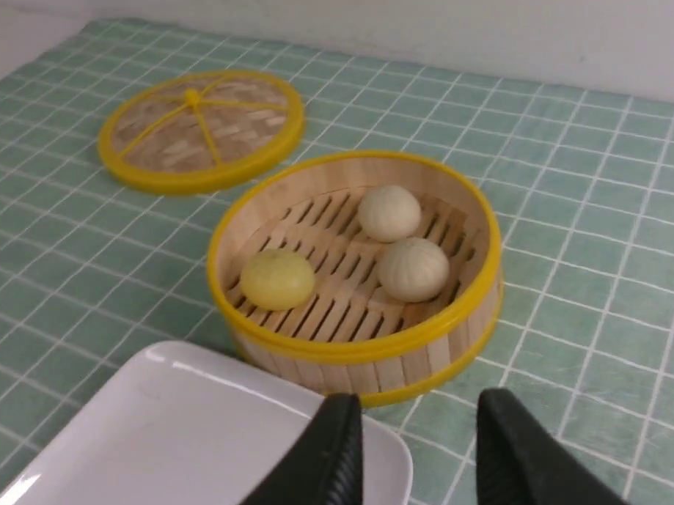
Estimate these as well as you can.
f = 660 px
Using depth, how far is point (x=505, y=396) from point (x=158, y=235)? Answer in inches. 22.7 in
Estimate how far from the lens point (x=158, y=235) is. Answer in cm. 64.9 cm
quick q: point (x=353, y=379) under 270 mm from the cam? Nope
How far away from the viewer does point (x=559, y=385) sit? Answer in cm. 45.4 cm
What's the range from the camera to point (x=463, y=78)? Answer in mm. 780 mm
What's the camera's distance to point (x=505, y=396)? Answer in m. 0.110 m
